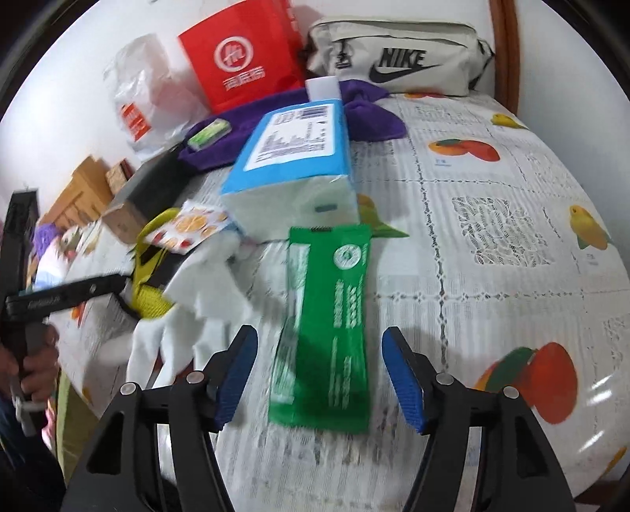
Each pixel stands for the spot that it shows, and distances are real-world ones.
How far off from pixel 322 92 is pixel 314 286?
0.247 m

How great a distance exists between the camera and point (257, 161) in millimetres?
159

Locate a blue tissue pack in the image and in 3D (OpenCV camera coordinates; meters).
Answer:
(295, 157), at (-0.017, -0.074, 0.150)

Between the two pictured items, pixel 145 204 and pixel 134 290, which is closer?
pixel 134 290

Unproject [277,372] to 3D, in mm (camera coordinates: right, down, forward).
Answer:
(-25, 60, 128)

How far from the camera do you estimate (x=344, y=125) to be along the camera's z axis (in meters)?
0.187

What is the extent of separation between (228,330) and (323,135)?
156mm

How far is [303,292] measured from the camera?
14.6cm

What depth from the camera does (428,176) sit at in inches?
7.68

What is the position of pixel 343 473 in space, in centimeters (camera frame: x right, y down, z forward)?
(1.2, 10.5, 9.0)

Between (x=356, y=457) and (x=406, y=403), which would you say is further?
(x=356, y=457)

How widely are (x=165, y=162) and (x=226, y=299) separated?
0.827ft

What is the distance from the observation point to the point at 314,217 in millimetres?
164

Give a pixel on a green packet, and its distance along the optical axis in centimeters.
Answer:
[328, 327], 13.3 centimeters

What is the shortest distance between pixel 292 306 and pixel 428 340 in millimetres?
83

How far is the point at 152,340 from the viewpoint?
0.133m

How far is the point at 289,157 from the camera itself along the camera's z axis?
0.498 feet

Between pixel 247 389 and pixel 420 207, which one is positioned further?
pixel 420 207

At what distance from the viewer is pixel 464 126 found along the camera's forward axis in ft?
0.807
